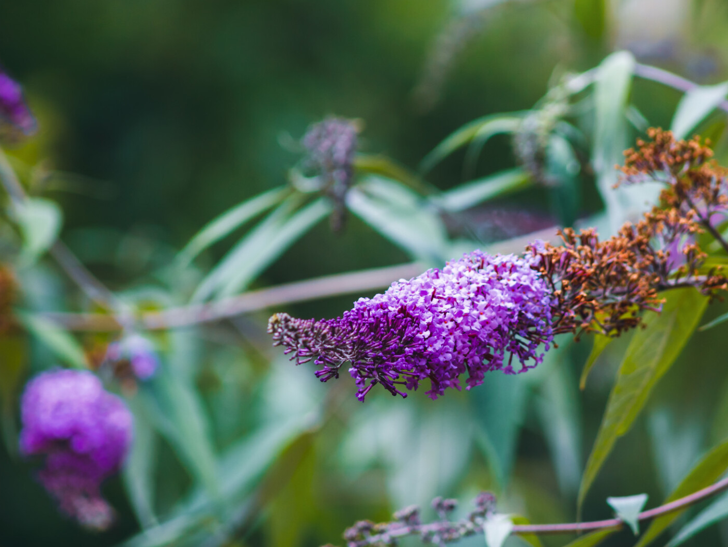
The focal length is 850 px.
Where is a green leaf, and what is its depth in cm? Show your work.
Location: (644, 373)
Edges: (576, 506), (691, 288)
Span in pixels = sqrt((691 - 576)^2 + (506 - 288)^2) = 246 px
Real span ≈ 8.0 cm
Depth = focal length * real span / span in pixels = 850 * 8.0 / 246 = 27.6 cm
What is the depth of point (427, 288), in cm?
22.5
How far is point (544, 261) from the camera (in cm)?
23.7
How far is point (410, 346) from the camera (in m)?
0.22
